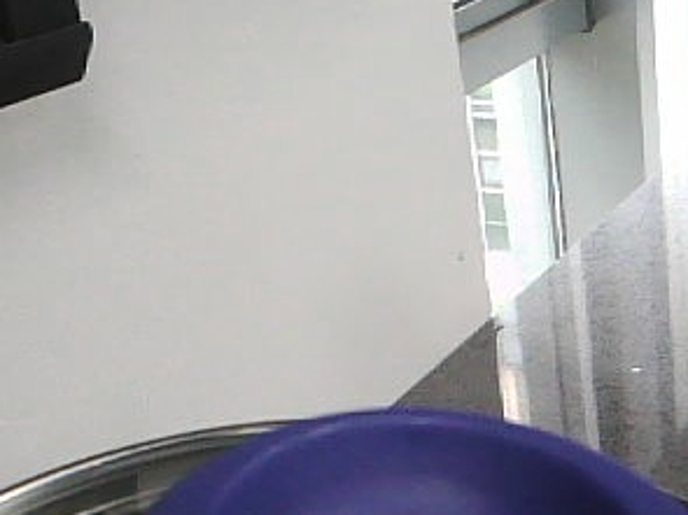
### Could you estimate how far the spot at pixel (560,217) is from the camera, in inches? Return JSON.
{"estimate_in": 71.7}

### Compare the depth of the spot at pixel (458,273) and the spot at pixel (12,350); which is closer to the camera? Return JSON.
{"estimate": "spot at pixel (12,350)"}

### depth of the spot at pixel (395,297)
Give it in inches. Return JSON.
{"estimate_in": 30.3}

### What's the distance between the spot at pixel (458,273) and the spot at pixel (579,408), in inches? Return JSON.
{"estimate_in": 5.5}

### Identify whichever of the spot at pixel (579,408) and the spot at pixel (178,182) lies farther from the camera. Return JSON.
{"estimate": "spot at pixel (579,408)"}

